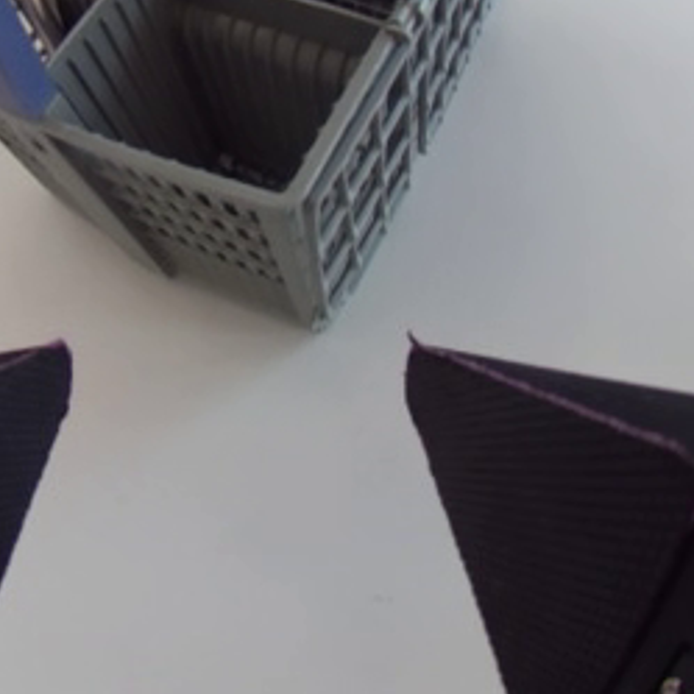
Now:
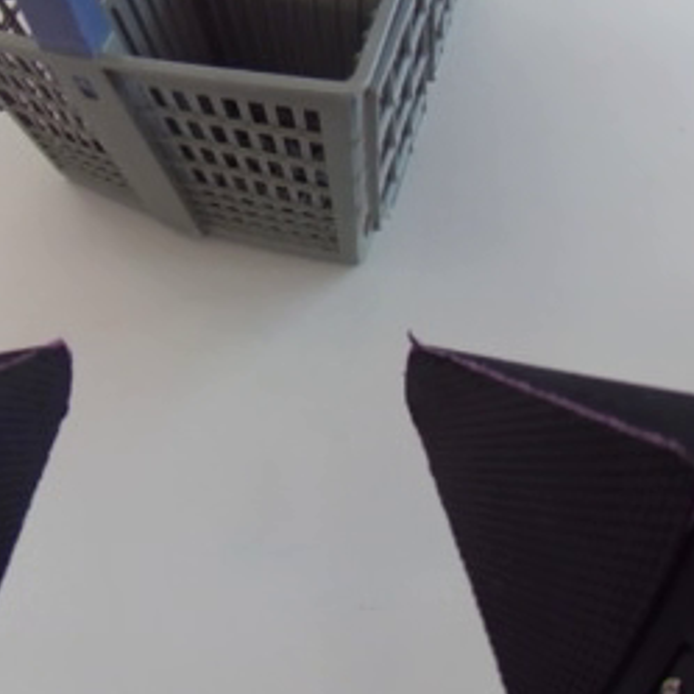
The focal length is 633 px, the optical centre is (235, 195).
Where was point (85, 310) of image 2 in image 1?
[74, 324]
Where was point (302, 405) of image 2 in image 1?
[305, 428]
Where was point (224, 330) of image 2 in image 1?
[224, 347]
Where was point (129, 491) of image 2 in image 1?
[123, 515]
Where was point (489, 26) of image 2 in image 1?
[503, 28]
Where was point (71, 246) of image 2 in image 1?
[64, 256]
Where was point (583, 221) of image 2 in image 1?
[602, 235]
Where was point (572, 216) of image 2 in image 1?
[590, 229]
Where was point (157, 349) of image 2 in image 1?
[153, 366]
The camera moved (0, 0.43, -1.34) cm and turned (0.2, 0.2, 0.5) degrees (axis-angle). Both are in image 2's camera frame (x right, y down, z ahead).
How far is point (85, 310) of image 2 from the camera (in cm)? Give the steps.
In image 1: (74, 324)
Lens distortion: small
Without the rotation = (74, 324) rotated by (-0.2, -0.2, -0.5) degrees = (73, 328)
Shift in y = 328 - 310 = 18 px
Pixels from centre = 328 - 195 = 133 px
Depth = (focal length × move down - pixels from centre × move ahead) / shift = (633 × 0.43 - 133 × (-1.34)) / 18 = (272.19 - (-178.22)) / 18 = 450.41 / 18 = 25.0 cm
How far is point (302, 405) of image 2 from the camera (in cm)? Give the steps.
In image 1: (305, 428)
Lens distortion: too large to triangulate
Depth ≈ 21.8 cm
